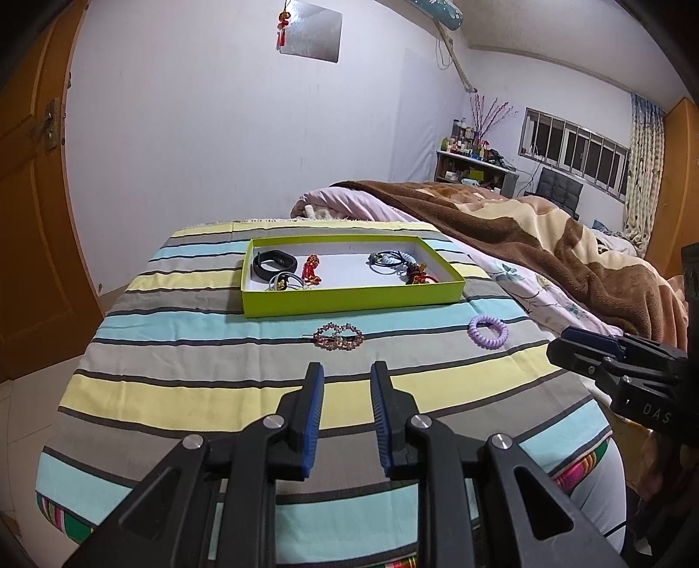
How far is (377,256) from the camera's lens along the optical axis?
41.7 centimetres

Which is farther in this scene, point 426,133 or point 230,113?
point 426,133

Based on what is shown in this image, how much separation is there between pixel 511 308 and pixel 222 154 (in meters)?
1.329

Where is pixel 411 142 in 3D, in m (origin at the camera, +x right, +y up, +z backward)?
(0.546, 1.297, -1.886)

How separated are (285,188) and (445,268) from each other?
1290 millimetres

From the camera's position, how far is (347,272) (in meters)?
0.381

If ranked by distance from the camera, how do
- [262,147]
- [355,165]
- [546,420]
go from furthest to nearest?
[355,165]
[262,147]
[546,420]

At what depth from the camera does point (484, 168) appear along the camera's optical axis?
6.802 feet

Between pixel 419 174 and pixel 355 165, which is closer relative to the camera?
pixel 355 165

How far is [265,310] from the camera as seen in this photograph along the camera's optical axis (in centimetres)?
28.0

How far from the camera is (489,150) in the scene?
1.976 m

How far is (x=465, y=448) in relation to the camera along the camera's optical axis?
0.067 m

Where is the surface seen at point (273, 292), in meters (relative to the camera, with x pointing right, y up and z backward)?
(-0.074, 0.008, -0.270)

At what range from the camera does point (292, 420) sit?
0.257 ft

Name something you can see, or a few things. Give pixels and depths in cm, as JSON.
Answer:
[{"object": "shallow lime-green cardboard tray", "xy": [350, 302], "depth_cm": 29.9}, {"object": "pink beaded hair clip", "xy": [337, 337], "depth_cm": 26.3}]

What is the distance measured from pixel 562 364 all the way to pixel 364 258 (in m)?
0.332

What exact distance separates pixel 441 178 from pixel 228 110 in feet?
6.562

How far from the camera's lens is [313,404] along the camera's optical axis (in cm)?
8.8
